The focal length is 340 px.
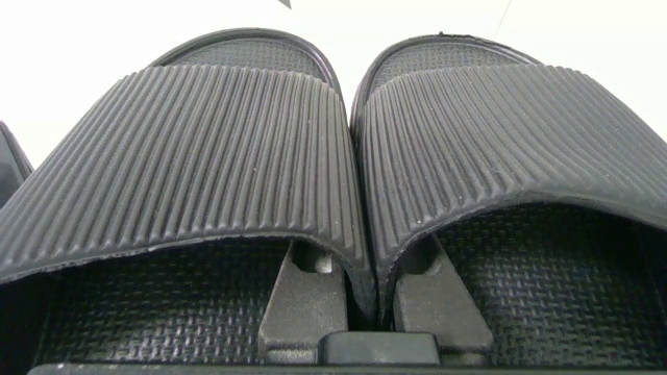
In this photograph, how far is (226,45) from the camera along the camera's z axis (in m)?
0.151

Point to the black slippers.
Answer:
[240, 156]
